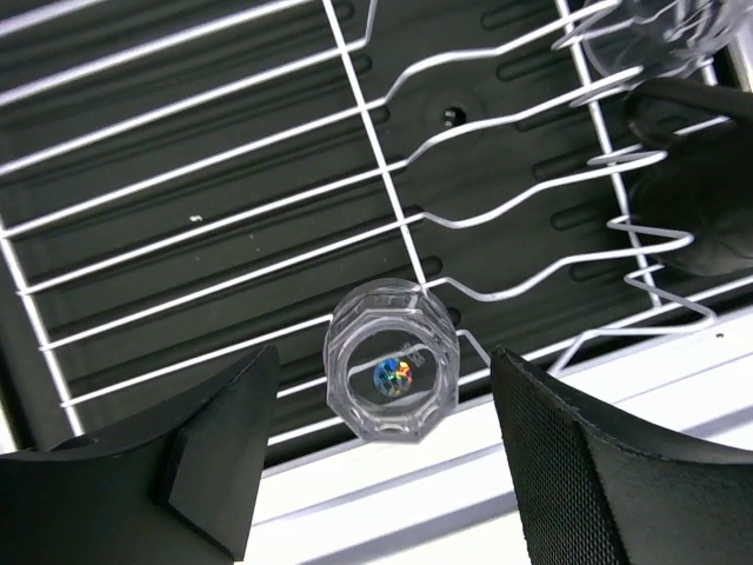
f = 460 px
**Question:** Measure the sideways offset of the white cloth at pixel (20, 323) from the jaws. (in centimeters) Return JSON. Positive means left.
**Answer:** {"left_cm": null}

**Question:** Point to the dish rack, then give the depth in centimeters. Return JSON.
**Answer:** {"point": [177, 177], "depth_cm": 23.3}

